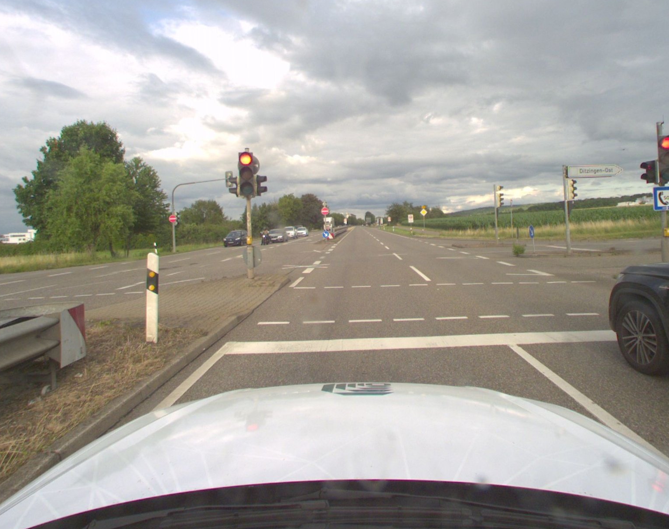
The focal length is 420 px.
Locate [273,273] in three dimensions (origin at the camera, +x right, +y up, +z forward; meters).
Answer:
(-1.96, -0.25, 13.99)

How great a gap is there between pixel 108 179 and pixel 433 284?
1201 inches

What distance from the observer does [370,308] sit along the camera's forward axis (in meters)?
7.76

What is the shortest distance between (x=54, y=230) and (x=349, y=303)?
32.2 metres

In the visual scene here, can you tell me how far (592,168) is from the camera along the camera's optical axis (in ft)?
57.3

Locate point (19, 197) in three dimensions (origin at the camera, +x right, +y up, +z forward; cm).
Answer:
(-2610, 560, 3585)

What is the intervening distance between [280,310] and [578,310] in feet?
16.9

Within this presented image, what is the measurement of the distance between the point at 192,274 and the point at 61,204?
2356 centimetres

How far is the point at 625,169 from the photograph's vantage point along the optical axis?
1754cm

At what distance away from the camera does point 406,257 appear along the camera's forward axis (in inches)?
745

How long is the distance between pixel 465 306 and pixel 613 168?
1466cm

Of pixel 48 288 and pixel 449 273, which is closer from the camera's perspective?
pixel 449 273

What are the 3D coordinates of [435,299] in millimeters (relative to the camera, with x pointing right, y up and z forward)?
(1998, -662, 8379)

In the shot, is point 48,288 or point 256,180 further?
point 48,288

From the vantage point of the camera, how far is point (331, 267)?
51.1 feet

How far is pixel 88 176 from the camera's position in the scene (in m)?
32.4

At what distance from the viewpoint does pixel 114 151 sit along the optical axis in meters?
39.1

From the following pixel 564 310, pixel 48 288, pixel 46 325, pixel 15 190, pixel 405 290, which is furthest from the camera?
pixel 15 190

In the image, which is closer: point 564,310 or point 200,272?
point 564,310

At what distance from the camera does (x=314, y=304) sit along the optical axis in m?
8.28

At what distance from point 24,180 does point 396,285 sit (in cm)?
3701

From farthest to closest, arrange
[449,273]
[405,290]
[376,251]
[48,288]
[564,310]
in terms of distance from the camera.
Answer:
[376,251]
[48,288]
[449,273]
[405,290]
[564,310]

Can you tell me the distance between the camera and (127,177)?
38600 mm
